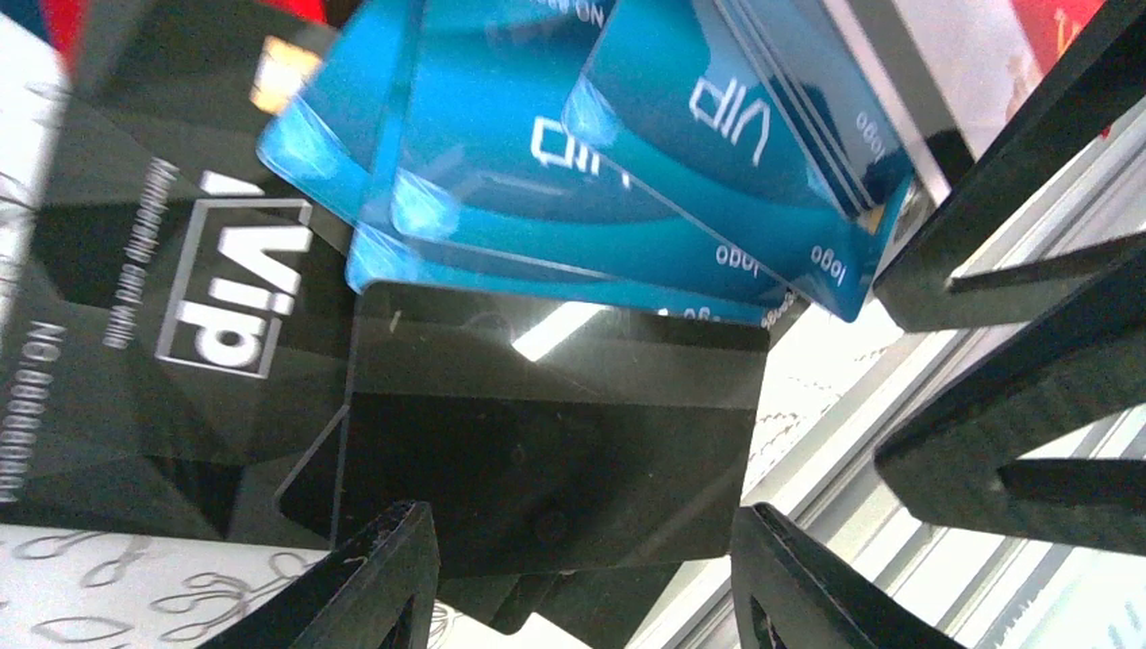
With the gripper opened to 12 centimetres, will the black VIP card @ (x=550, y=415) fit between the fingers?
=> yes
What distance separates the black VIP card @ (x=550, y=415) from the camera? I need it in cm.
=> 11 centimetres
